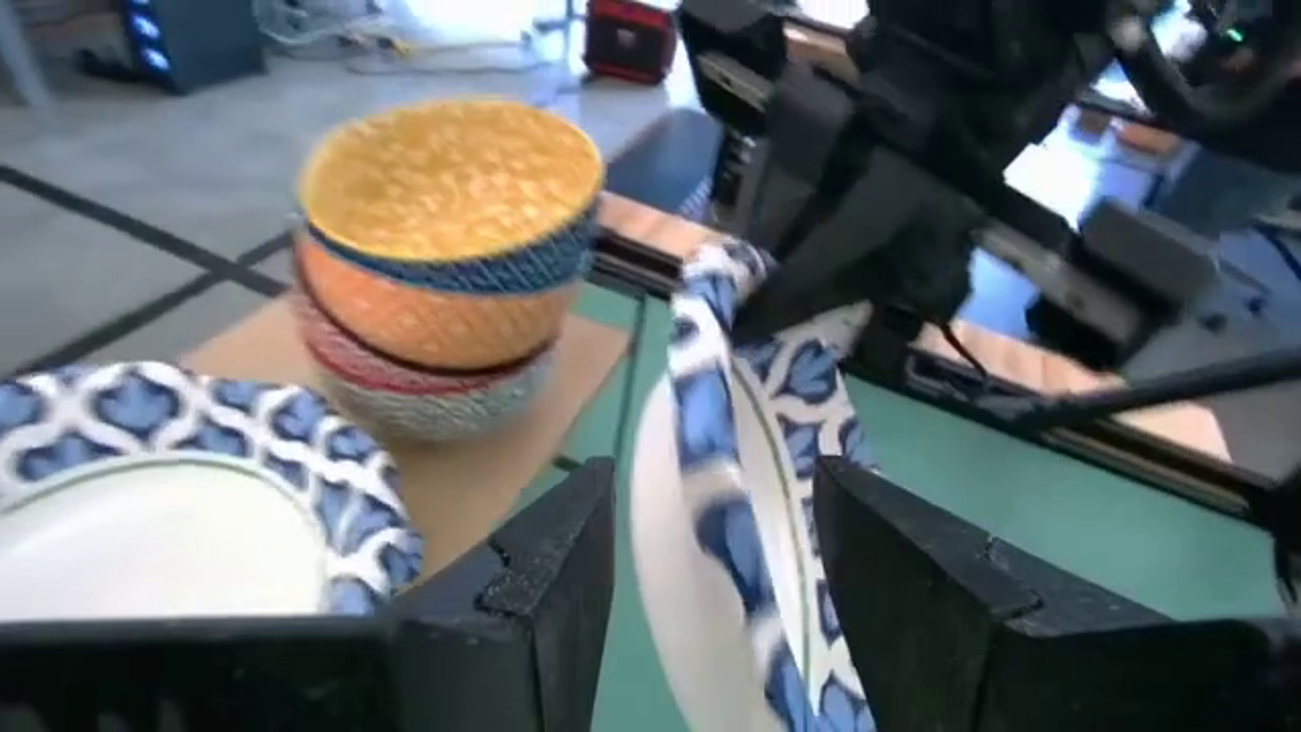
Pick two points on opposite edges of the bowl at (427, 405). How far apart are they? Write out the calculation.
Real span ≈ 9.9 cm
Edge pixels: (309, 354), (530, 401)
Apparent span = √((530 - 309)² + (401 - 354)²) = 226 px
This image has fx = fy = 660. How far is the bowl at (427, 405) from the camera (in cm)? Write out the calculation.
Depth = focal length × real span / apparent span = 660 × 9.9 / 226 = 28.9 cm
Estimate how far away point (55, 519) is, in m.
0.244
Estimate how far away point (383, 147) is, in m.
0.297
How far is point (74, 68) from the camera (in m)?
2.789
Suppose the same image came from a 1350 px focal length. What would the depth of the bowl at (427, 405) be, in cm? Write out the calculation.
Depth = focal length × real span / apparent span = 1350 × 9.9 / 226 = 59.1 cm
